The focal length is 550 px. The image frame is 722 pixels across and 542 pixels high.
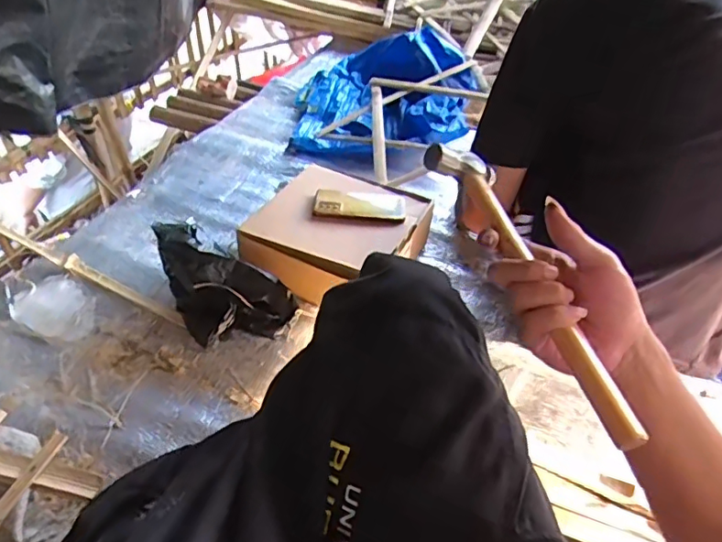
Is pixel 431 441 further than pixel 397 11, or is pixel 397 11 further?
pixel 397 11

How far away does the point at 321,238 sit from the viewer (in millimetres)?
888

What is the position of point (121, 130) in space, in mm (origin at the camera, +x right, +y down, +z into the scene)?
(-811, -476, 1855)

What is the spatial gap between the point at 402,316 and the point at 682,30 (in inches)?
18.62

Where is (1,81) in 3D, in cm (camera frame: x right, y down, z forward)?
(-79.0, -41.8, 120.4)

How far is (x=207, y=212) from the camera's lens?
3.524ft

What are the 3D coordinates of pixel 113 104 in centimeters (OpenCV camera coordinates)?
(-80.0, -53.6, 176.7)

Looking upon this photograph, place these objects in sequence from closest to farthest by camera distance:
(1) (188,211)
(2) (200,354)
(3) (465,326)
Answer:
(3) (465,326), (2) (200,354), (1) (188,211)

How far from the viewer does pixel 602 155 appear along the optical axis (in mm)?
736

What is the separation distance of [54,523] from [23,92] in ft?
3.383

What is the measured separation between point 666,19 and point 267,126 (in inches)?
37.51

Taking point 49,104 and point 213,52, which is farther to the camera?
point 213,52

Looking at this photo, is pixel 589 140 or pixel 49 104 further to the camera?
pixel 49 104

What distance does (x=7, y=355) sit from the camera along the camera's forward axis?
0.788 m

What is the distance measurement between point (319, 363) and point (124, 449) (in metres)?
0.350

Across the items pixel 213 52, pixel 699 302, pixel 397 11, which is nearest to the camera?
pixel 699 302

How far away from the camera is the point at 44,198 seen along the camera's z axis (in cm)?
203.5

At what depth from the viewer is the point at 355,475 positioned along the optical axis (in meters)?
0.452

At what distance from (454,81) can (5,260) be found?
4.521 ft

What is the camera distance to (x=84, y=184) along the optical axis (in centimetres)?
197.1

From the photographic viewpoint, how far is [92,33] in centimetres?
137.8

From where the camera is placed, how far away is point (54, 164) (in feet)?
6.148

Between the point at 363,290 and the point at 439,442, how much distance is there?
157mm
